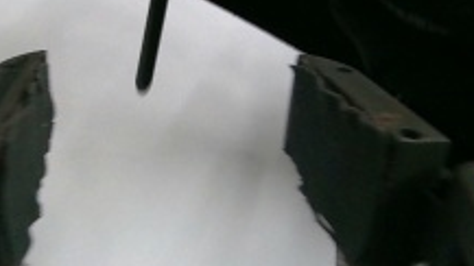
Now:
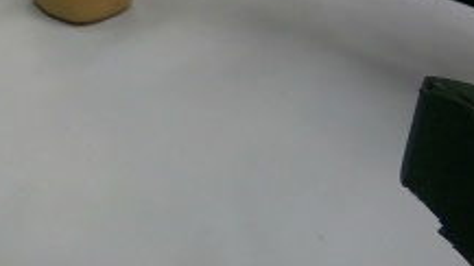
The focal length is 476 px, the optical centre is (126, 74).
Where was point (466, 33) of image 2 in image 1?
[254, 59]
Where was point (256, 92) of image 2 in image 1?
hidden
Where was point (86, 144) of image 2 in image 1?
out of view
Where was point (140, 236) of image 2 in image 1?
out of view
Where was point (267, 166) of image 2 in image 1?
out of view
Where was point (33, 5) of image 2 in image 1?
out of view
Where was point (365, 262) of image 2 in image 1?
out of view
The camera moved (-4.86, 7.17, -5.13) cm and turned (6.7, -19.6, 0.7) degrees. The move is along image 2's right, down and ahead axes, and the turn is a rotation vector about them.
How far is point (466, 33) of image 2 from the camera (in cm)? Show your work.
Match in image 1: (254, 59)
Lens distortion: small
With the camera's turn undone = (254, 59) rotated by (-6.7, 19.6, -0.7) degrees = (456, 115)
Shift in y = 115 - 33 = 82 px
Pixels from centre = 115 - 74 = 41 px
Depth = (focal length × move down - pixels from centre × move ahead) / shift = (476 × 7.17 - 41 × (-5.13)) / 82 = (3412.92 - (-210.33)) / 82 = 3623.25 / 82 = 44.2 cm
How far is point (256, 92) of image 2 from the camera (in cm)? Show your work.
Match in image 1: hidden, so can't triangulate
Depth by eye ≈ 30.8 cm
